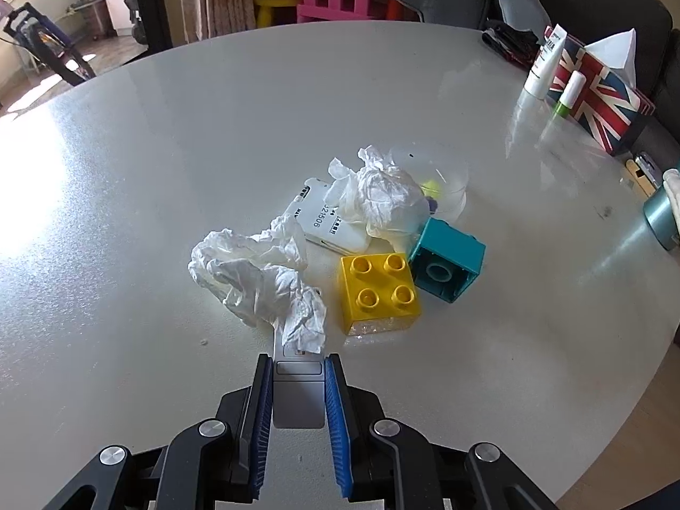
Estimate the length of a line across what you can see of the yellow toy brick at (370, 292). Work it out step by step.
Actual span ≈ 3.3 cm
Edge pixels: (340, 297), (414, 287)
Span in pixels = sqrt((414 - 340)^2 + (297 - 287)^2) = 75 px
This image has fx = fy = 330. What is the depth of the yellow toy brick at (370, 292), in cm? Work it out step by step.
Distance = focal length * actual span / span in pixels = 330 * 3.3 / 75 = 14.5 cm
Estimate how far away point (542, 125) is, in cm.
24.8
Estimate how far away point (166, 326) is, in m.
0.152
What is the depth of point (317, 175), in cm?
19.6
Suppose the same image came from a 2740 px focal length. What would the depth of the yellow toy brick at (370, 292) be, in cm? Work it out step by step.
Distance = focal length * actual span / span in pixels = 2740 * 3.3 / 75 = 120.6 cm
